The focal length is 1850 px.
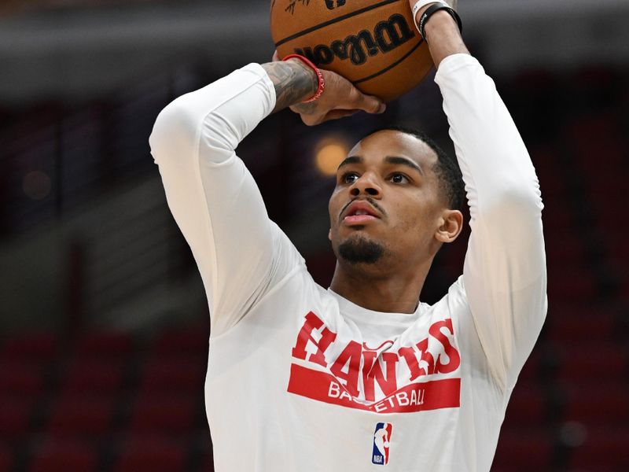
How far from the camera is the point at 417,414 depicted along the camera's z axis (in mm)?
4328

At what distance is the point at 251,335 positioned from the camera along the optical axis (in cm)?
442

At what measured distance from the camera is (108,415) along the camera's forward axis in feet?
46.4

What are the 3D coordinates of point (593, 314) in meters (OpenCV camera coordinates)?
(2.14, 0.60, 14.21)

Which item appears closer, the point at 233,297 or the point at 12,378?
the point at 233,297

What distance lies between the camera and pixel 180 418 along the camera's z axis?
1373 cm

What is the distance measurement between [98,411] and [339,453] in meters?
10.2

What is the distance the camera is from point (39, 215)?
18781 millimetres

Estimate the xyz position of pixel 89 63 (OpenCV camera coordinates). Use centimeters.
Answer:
(-262, -200, 2145)

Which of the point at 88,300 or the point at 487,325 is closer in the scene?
the point at 487,325

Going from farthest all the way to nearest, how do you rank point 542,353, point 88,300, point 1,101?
1. point 1,101
2. point 88,300
3. point 542,353

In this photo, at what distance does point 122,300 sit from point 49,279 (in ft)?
3.79

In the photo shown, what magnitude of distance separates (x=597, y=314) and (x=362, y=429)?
33.5 ft

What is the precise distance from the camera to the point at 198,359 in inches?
584

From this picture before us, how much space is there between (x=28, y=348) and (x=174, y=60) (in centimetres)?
525

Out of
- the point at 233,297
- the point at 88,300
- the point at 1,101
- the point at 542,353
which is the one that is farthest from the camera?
the point at 1,101

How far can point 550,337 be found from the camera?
46.1 ft

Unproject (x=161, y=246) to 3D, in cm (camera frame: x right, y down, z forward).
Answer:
(-148, 10, 1792)

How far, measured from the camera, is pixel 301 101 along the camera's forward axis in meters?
4.70

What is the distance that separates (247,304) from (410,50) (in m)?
0.86

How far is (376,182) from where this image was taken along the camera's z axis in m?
4.80

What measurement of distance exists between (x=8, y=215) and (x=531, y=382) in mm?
7339

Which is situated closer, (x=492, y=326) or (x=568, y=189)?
(x=492, y=326)
